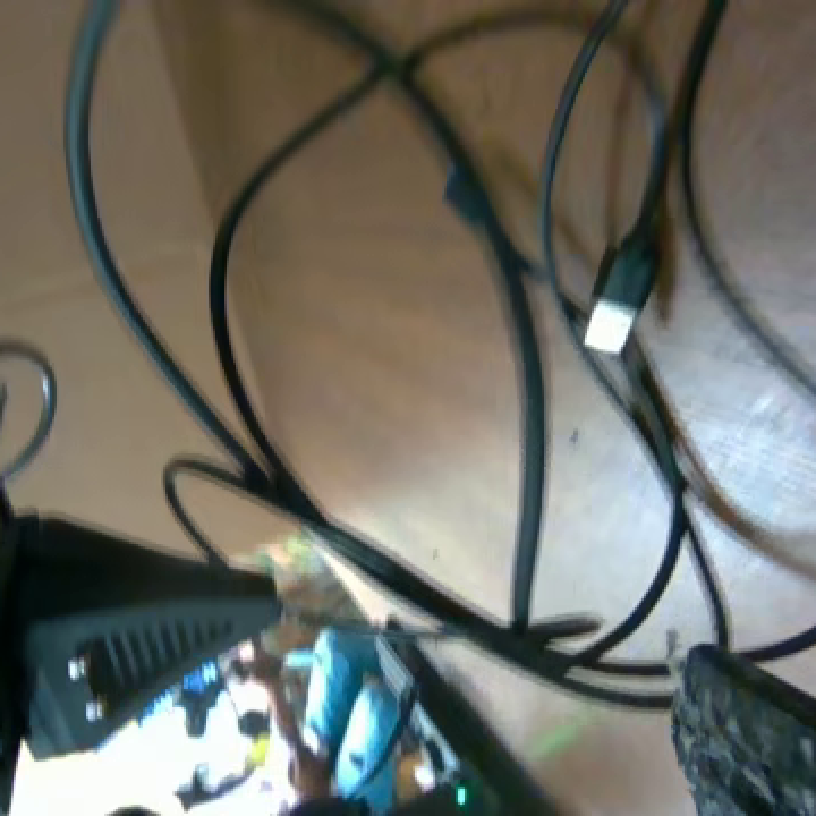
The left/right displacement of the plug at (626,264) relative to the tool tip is 0.085m right.
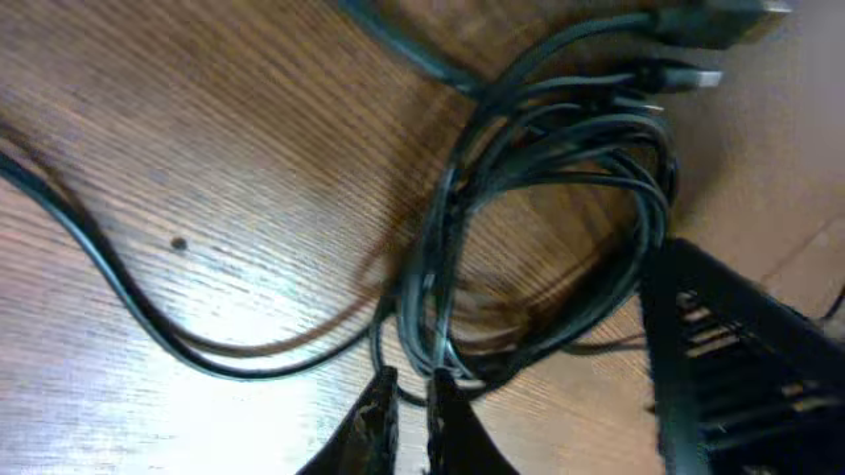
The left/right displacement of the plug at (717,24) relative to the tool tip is 0.086m right.
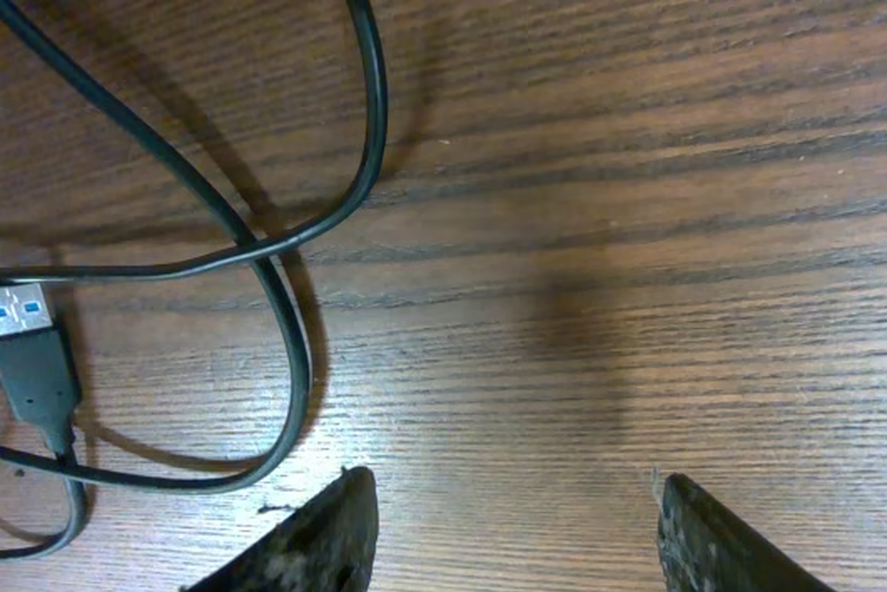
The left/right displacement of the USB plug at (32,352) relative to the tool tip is 0.132m left.
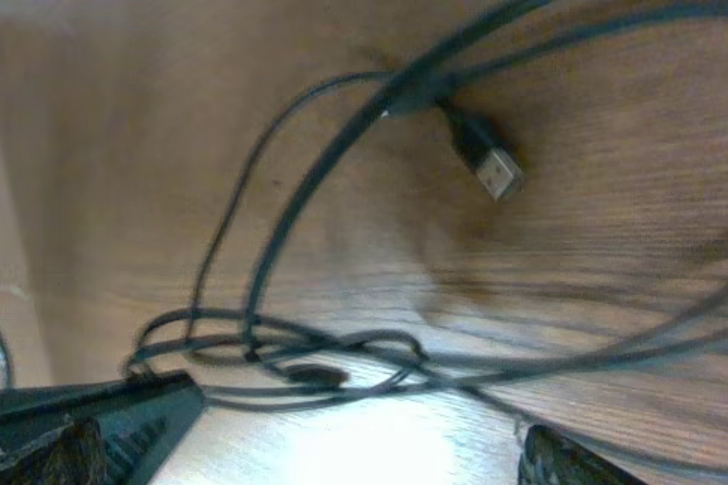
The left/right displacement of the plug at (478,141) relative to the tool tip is 0.060m right.
